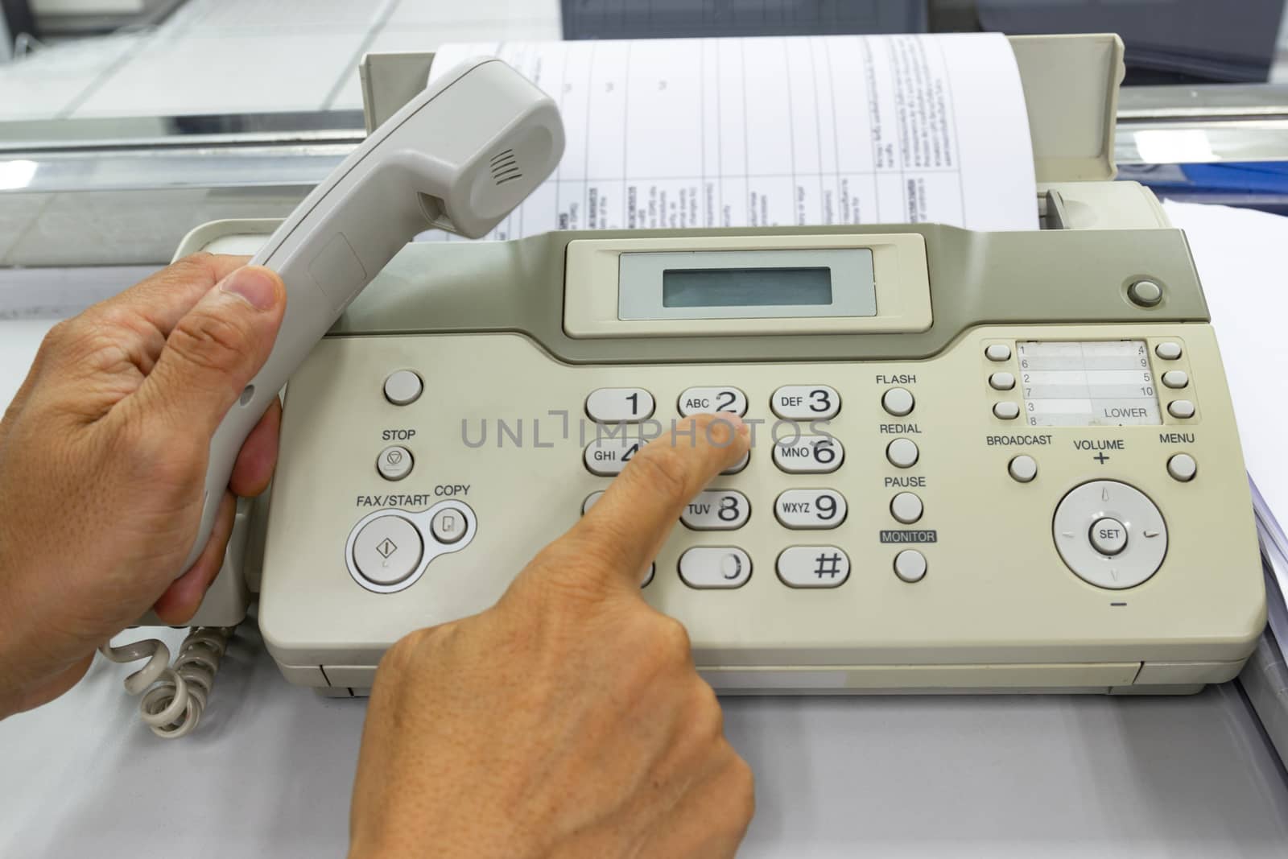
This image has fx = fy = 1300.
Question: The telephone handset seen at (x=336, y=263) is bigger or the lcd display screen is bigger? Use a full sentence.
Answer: Looking at the telephone handset seen at (x=336, y=263) and the lcd display screen, the one that is larger in reality is the telephone handset.

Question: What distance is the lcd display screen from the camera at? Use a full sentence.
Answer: Measured from the camera, the lcd display screen is 418 millimeters away.

